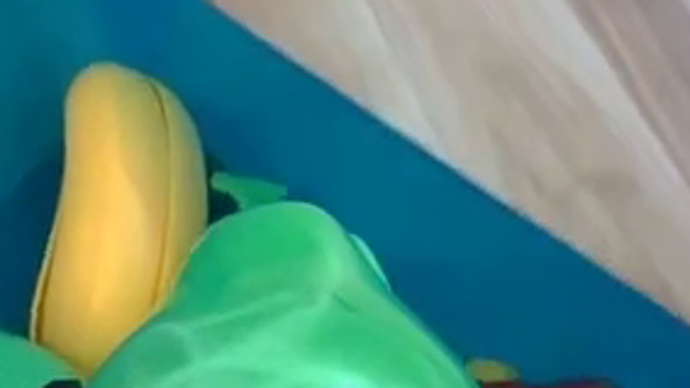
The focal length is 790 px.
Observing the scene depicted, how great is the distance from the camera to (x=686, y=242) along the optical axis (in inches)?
7.47

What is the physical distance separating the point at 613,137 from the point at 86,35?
0.439ft

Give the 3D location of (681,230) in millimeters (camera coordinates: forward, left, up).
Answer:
(191, -73, -9)

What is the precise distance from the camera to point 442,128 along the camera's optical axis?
0.693 feet

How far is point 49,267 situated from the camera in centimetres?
16.3

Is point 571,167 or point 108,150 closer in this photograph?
point 108,150

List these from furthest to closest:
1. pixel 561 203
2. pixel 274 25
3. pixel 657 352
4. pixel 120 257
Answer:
pixel 274 25 → pixel 561 203 → pixel 120 257 → pixel 657 352

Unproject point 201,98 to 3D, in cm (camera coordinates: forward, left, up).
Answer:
(19.3, 3.5, 2.3)

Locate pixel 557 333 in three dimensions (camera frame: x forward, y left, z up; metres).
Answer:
(0.139, -0.035, -0.024)

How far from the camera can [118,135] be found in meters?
0.177

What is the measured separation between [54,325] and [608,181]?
130 millimetres

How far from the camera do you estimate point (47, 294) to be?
159mm

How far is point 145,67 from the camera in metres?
0.205

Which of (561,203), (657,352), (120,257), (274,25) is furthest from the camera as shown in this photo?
(274,25)

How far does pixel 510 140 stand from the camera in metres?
0.207

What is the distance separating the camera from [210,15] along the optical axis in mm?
153

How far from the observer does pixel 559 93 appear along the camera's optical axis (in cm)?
21.1

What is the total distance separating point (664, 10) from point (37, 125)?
16.6 centimetres

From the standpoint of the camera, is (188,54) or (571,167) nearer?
(188,54)

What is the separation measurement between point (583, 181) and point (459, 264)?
6.2cm

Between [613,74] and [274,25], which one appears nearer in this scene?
[613,74]

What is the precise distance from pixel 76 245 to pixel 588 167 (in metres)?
0.120
